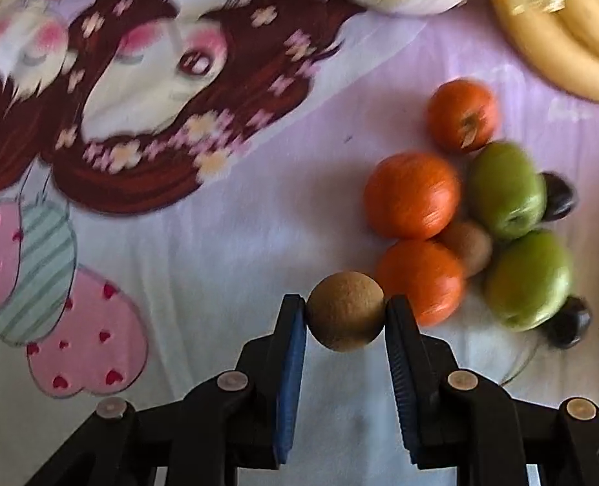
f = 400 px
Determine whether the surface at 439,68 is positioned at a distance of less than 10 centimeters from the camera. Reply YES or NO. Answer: NO
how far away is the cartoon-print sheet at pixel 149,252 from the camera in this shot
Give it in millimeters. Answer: 174 millimeters
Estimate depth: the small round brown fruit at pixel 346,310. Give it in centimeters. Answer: 11.7 centimeters
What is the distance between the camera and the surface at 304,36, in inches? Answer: 8.0 inches
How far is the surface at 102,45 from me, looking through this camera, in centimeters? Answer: 19.7 centimeters
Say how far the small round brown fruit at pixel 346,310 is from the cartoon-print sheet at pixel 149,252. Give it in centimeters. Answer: 10.1 centimeters
